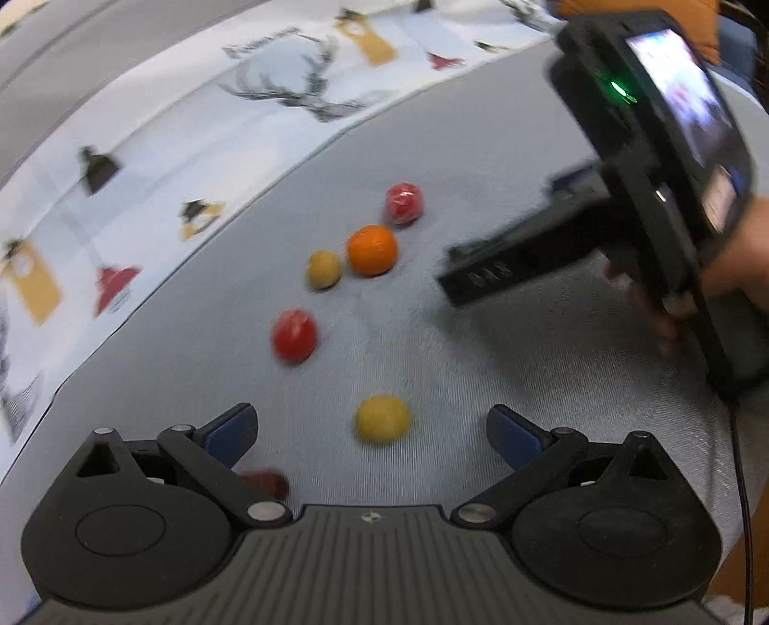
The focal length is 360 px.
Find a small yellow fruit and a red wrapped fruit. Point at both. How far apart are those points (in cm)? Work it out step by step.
Small yellow fruit: at (323, 269), depth ≈ 24.5 cm
Red wrapped fruit: at (405, 203), depth ≈ 25.5 cm
Gap in the image plane ≈ 7.8 cm
Depth gap = 25.5 - 24.5 = 1.0 cm
Straight-line distance = sqrt(gap in the image plane^2 + depth gap^2) = sqrt(7.8^2 + 1.0^2) = 7.9 cm
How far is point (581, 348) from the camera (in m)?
0.163
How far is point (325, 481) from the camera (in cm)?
16.5
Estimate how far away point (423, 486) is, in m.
0.149
